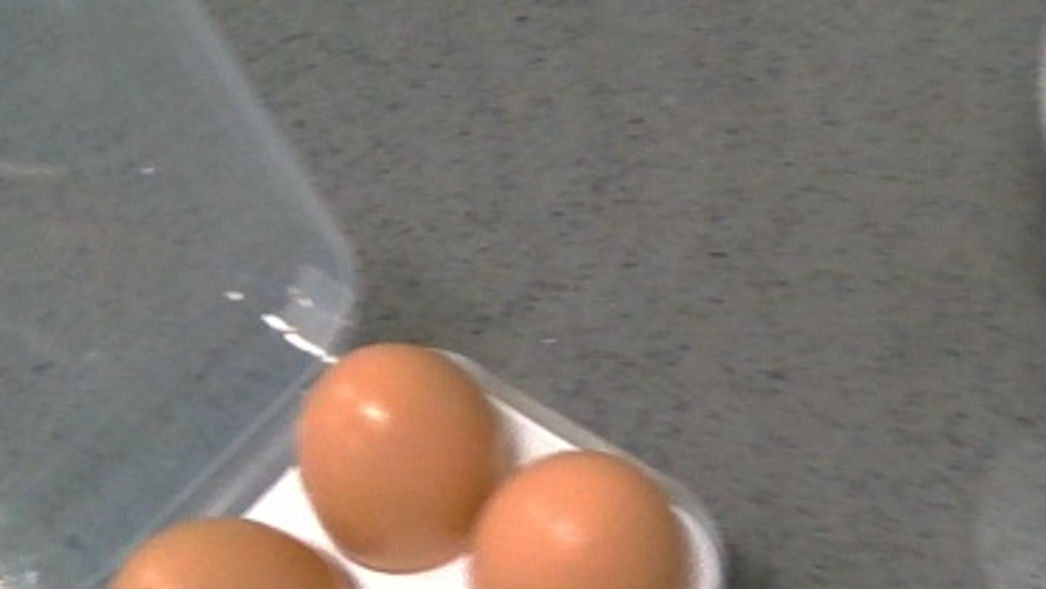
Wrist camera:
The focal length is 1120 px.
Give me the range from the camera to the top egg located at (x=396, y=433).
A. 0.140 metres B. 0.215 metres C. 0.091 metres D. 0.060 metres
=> B
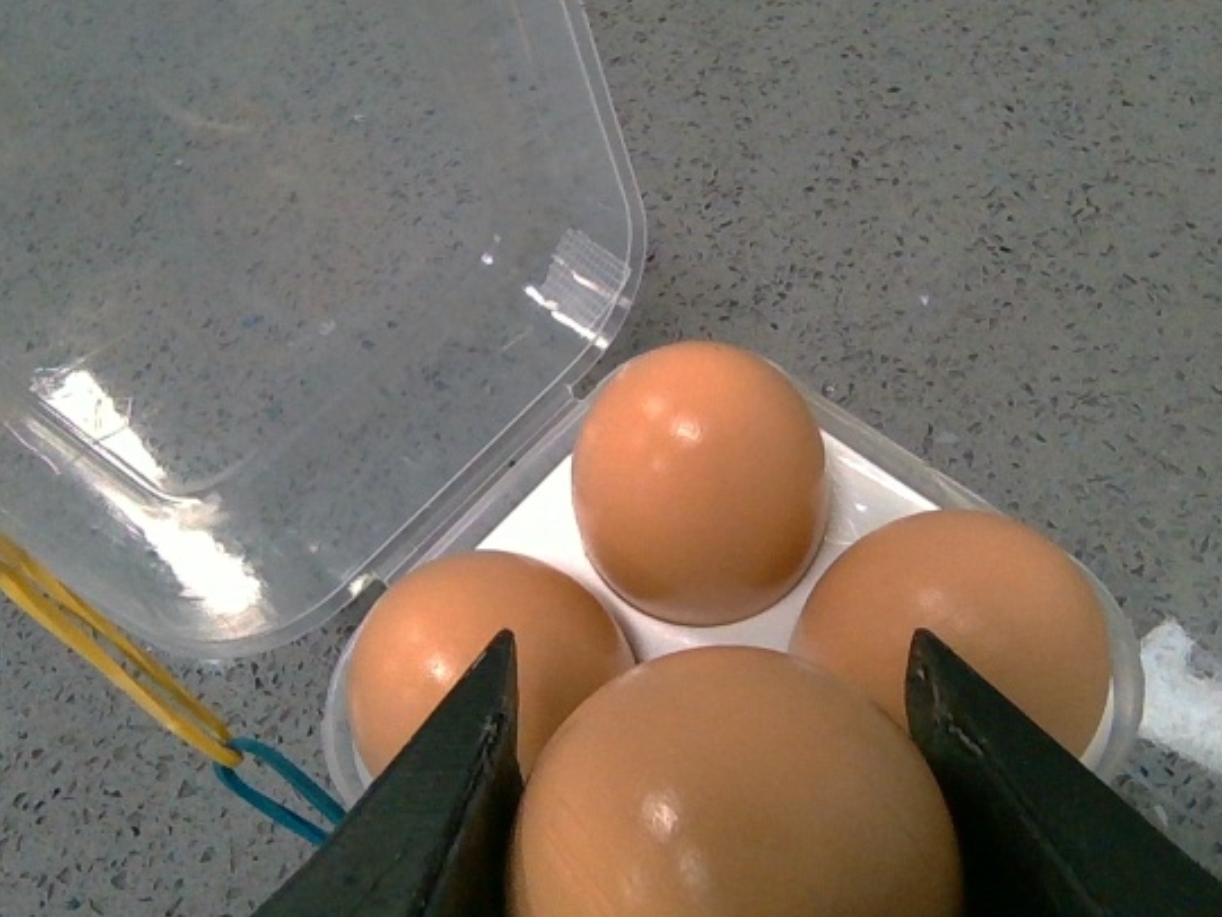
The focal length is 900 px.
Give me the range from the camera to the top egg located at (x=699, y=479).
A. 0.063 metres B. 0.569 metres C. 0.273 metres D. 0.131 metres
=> D
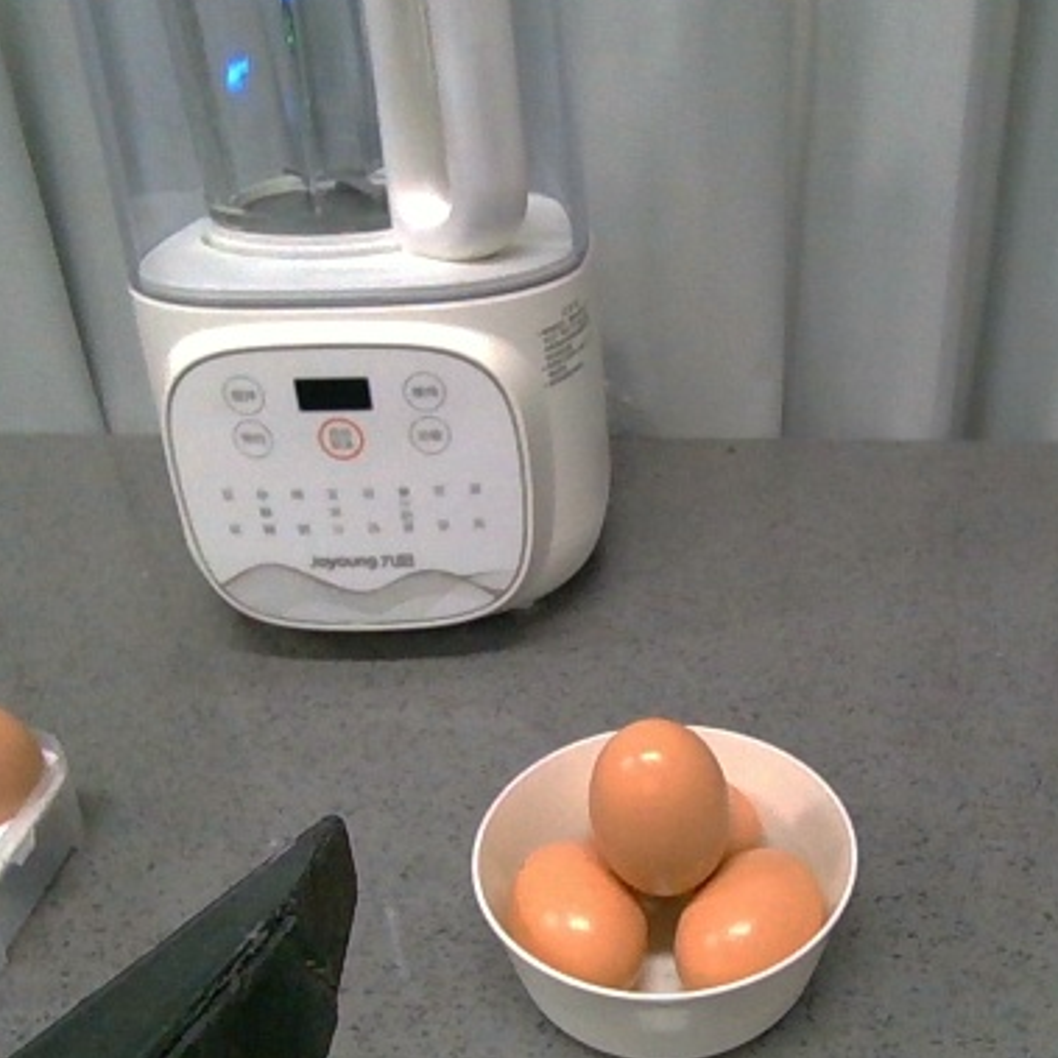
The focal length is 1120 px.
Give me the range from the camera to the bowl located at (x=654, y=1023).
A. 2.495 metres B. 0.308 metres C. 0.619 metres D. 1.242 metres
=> B
